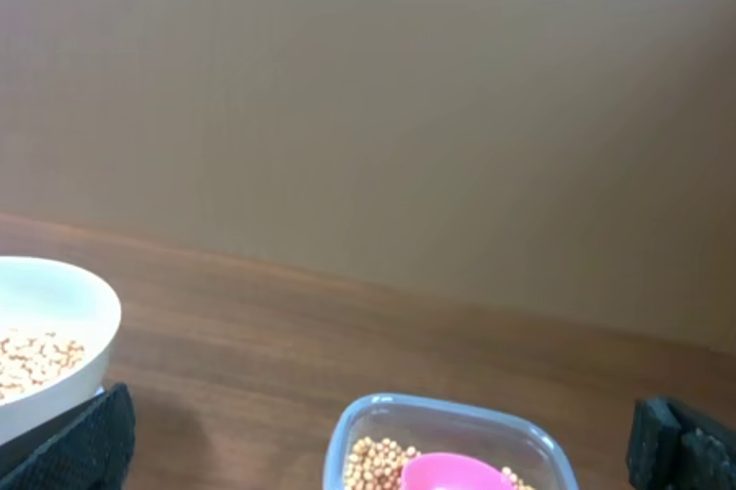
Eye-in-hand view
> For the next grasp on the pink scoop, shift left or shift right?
right
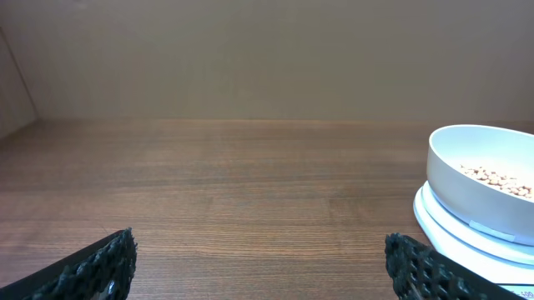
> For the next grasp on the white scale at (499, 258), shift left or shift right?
right
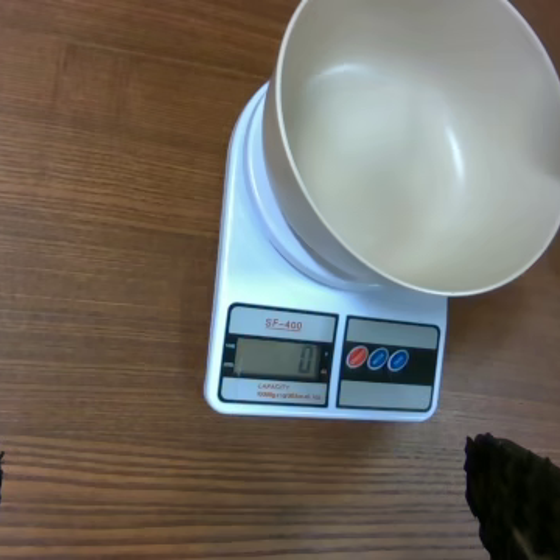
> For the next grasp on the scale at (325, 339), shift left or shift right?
right
